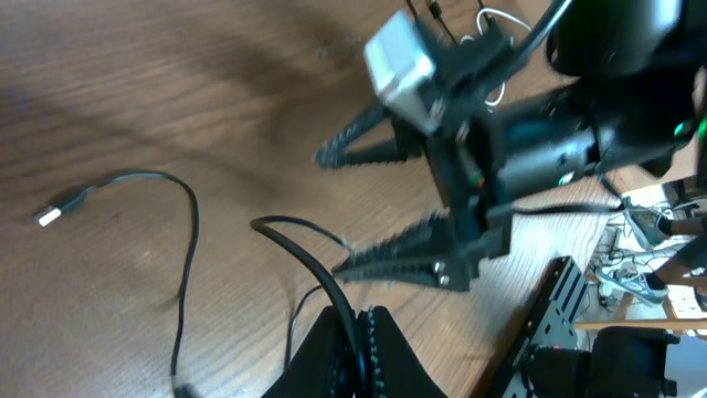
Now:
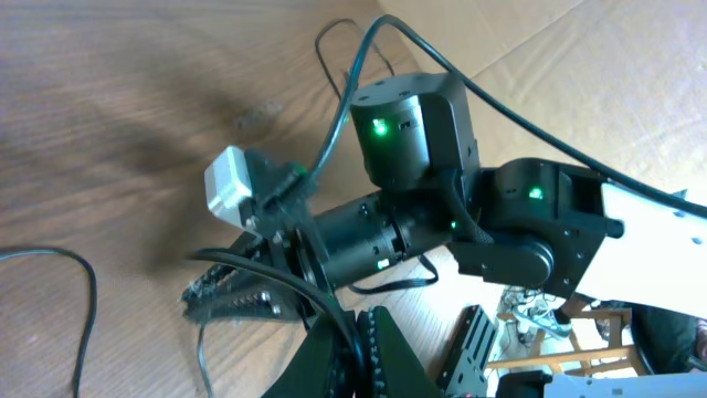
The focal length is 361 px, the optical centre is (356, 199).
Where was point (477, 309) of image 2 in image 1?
[568, 260]
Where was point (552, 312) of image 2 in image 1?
[644, 276]
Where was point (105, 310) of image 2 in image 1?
[203, 232]
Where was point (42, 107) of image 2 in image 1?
[138, 38]
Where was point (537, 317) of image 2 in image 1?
[624, 280]
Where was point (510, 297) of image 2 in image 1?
[593, 259]
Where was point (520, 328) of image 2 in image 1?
[602, 291]
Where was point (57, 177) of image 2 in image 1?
[155, 106]
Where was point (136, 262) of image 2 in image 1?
[228, 190]
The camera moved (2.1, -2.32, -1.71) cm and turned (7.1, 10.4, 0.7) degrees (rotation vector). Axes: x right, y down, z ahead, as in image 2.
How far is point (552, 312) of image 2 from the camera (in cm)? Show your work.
Same point in image 1: (644, 276)
Lens distortion: small
Without the rotation = (644, 276) rotated by (-7.1, -10.4, -0.7) degrees = (557, 310)
Parallax in x = 557 − 552 = 5 px, too small to triangulate
Estimated depth ≈ 191.8 cm
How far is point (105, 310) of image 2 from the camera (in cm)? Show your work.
Same point in image 1: (203, 232)
Lens distortion: small
Without the rotation = (203, 232) rotated by (-7.1, -10.4, -0.7) degrees = (115, 286)
Parallax in y = 286 − 310 = -24 px
Pixels from centre = 286 − 199 = 87 px
Depth = (focal length × move down − pixels from centre × move ahead) / parallax = (361 × (-2.32) − 87 × (-1.71)) / (-24) = (-837.52 − (-148.77)) / (-24) = -688.75 / (-24) = 28.7 cm
